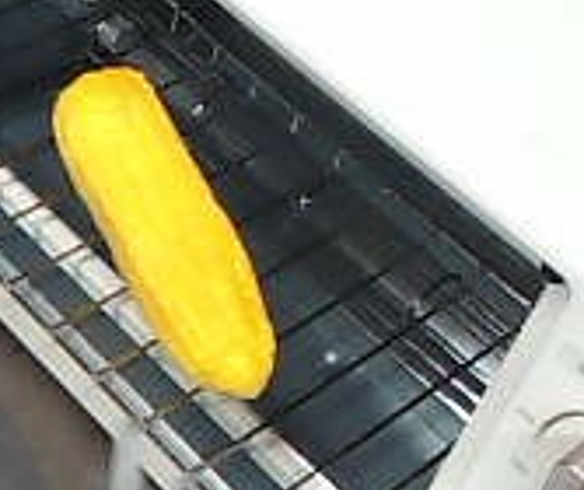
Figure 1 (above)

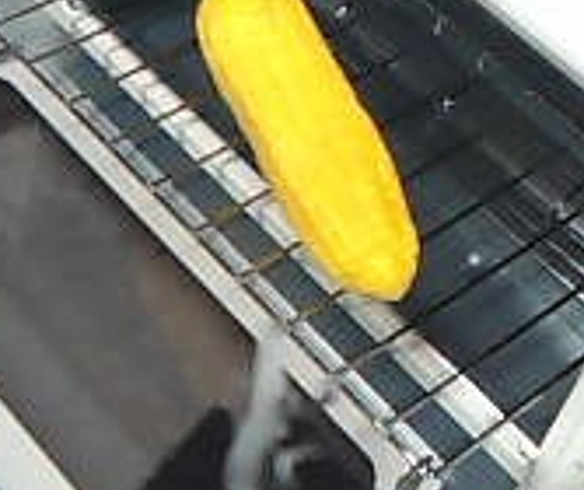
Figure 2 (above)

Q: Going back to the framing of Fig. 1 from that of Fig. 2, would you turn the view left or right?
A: right
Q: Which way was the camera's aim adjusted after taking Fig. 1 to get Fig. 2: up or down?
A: down
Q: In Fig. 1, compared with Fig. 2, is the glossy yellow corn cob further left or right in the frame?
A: left
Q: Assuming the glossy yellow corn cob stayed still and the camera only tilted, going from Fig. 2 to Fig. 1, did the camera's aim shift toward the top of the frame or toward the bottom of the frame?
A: toward the top of the frame
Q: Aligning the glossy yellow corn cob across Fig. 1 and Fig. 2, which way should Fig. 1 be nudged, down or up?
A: up
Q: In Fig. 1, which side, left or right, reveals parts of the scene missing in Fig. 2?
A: right
